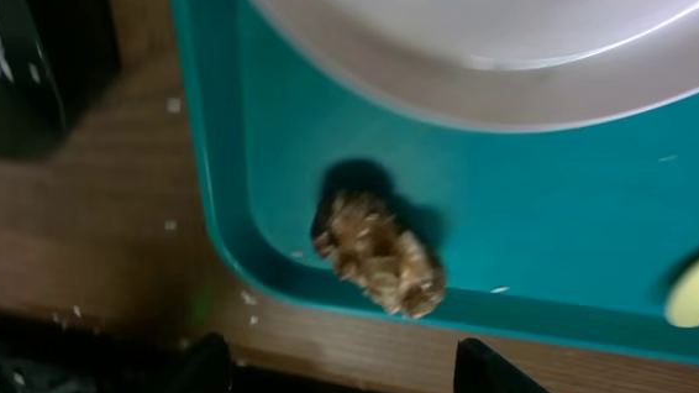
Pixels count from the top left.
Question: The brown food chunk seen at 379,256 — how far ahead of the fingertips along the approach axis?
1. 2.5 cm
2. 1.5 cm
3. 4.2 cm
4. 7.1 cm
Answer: 4

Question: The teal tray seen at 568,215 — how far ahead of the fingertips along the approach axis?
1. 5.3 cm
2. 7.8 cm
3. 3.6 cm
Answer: 2

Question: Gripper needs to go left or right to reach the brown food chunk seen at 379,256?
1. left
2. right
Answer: 2

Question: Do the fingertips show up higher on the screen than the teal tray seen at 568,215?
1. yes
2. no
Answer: 2

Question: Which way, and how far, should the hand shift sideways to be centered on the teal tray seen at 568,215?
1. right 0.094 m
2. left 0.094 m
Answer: 1

